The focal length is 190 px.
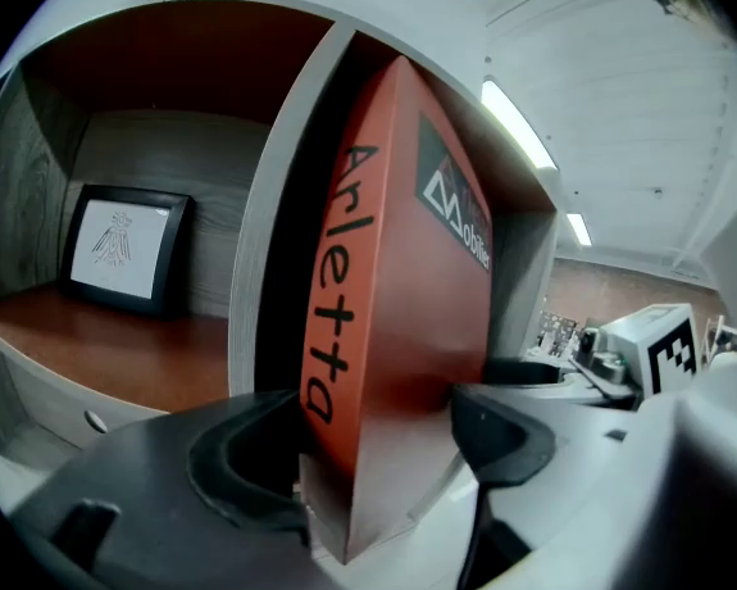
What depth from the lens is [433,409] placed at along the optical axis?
3.14 inches

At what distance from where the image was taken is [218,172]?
0.480ft

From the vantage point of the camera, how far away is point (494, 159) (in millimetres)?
128

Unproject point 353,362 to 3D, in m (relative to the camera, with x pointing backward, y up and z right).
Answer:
(-0.057, -0.020, -0.005)

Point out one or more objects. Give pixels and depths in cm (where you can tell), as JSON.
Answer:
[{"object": "divider", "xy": [258, 218], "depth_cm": 6.9}, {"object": "book", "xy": [395, 296]}]

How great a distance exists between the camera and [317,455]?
0.06 m

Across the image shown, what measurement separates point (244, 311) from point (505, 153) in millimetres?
209

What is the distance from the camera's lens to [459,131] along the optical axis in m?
0.11

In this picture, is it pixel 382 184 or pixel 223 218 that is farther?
pixel 223 218

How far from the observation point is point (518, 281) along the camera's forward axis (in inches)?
7.55

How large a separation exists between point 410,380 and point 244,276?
0.08 meters

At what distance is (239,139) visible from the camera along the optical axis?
143 mm

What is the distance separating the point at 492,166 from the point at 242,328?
22.1cm

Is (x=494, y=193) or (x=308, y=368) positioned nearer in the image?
(x=308, y=368)

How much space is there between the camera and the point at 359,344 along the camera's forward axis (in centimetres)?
5.6

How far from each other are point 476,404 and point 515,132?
6.369 feet

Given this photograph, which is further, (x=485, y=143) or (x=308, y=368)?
(x=485, y=143)

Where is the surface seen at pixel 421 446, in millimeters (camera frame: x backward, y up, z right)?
(-75, -72, 24)
